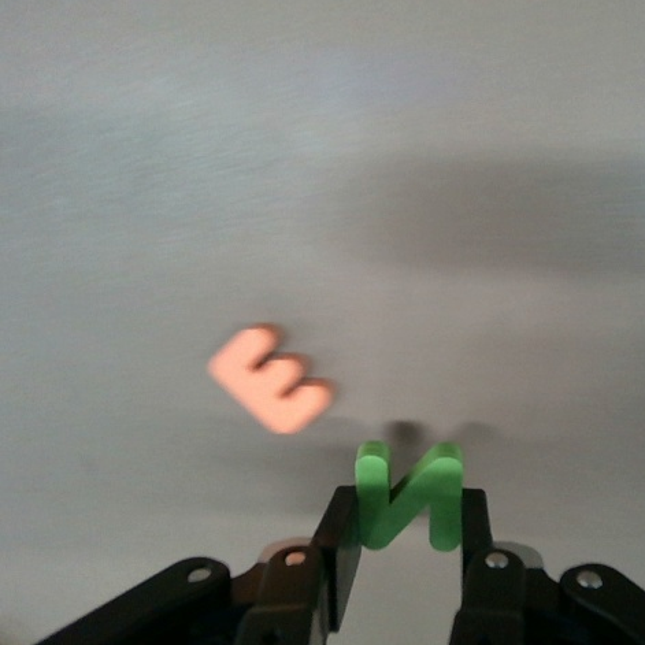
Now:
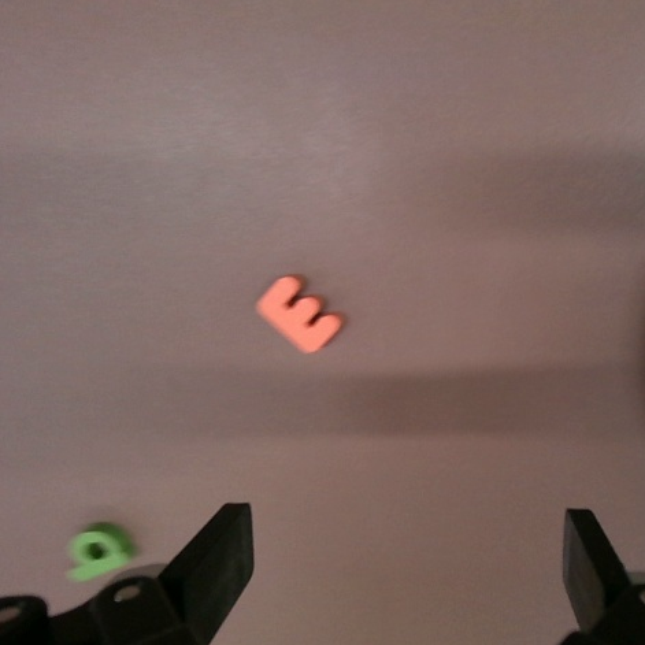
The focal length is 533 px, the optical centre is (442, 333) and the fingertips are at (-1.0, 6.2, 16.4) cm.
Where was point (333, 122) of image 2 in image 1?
[334, 113]
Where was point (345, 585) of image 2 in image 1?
out of view
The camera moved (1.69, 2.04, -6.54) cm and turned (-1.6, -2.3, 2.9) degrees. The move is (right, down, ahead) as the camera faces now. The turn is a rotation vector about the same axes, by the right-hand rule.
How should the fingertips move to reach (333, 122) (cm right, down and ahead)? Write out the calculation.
In image 1: (334, 113)
Lens distortion: small
Without the rotation = (334, 113) rotated by (1.6, 2.3, -2.9) degrees = (344, 102)
Disparity in y = 102 - 122 = -20 px
Pixels from centre = 102 - 333 = -231 px
Depth = (focal length * move down - pixels from centre * move ahead) / disparity = (533 * 2.04 - (-231) * (-6.54)) / (-20) = (1087.32 - 1510.74) / (-20) = -423.42 / (-20) = 21.2 cm
Right of the camera = (x - centre x) * depth / focal length = (333 - 442) * 21.2 / 533 = -4.3 cm
Down from the camera = (y - centre y) * depth / focal length = (122 - 333) * 21.2 / 533 = -8.4 cm
Offset = (right, down, depth) - fingertips = (-4.3, -8.4, 21.2) - (-1.0, 6.2, 16.4) = (-3.3, -14.6, 4.8) cm
Between the fingers? no
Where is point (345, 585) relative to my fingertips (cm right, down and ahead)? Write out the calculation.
In image 1: out of view, so can't triangulate
Depth ~ 27.4 cm
Right of the camera = (x - centre x) * depth / focal length = (345 - 442) * 27.4 / 533 = -5.0 cm
Down from the camera = (y - centre y) * depth / focal length = (585 - 333) * 27.4 / 533 = 13.0 cm
Offset = (right, down, depth) - fingertips = (-5.0, 13.0, 27.4) - (-1.0, 6.2, 16.4) = (-4.0, 6.8, 11.0) cm
Between the fingers? no
